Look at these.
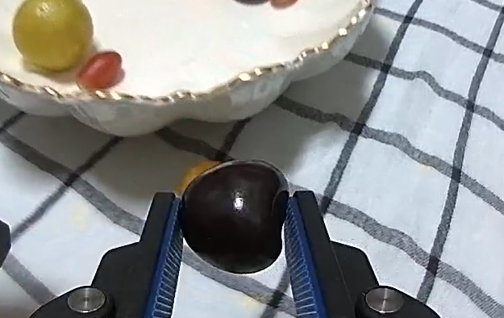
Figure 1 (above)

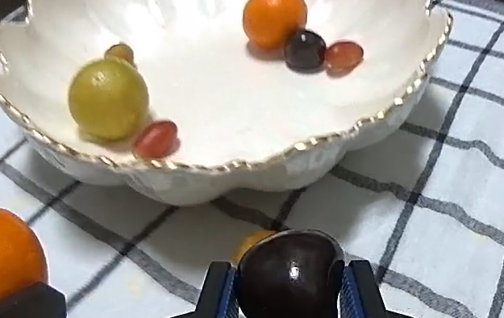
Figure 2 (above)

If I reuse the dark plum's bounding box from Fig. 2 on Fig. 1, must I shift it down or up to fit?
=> Up
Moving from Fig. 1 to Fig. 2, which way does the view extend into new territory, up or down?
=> Up
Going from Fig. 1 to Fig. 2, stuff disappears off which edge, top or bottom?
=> Bottom
